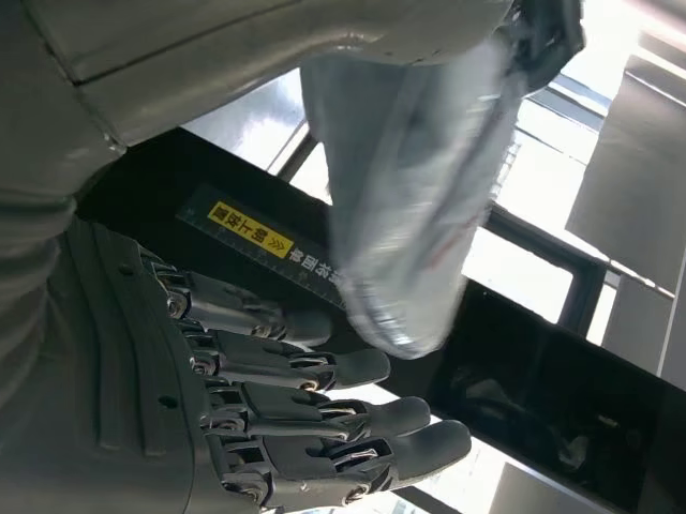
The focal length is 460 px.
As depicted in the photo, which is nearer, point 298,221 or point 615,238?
point 298,221

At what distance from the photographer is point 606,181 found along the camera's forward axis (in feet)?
8.511

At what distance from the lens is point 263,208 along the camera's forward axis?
1.542ft

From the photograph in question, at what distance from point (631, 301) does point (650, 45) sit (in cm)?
164.8

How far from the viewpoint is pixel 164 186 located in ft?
1.539

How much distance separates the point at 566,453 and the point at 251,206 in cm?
37.5

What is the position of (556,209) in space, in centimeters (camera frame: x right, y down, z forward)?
(129.8, -29.0, 272.4)

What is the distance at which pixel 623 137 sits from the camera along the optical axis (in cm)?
270.7

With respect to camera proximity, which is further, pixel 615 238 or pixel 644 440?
pixel 615 238

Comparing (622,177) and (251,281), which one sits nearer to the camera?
(251,281)

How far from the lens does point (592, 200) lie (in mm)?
2550

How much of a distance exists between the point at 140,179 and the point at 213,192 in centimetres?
7.2

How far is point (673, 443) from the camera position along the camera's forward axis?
39.3cm

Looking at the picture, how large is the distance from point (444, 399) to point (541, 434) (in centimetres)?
9.2

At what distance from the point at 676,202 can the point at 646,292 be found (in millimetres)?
612

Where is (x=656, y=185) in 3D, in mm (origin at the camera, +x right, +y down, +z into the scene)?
(1823, -416, 2564)

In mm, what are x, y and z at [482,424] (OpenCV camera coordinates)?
(126, 151, 405)

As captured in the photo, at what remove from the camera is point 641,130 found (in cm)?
272.0

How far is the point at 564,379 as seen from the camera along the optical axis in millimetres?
417

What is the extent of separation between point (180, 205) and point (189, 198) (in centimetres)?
1.0

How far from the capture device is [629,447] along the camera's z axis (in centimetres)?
39.3
